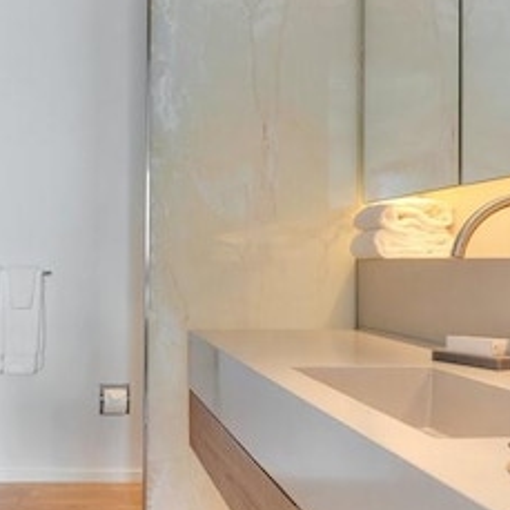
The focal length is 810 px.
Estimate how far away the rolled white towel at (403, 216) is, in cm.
199.0
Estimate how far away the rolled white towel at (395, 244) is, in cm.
198.3
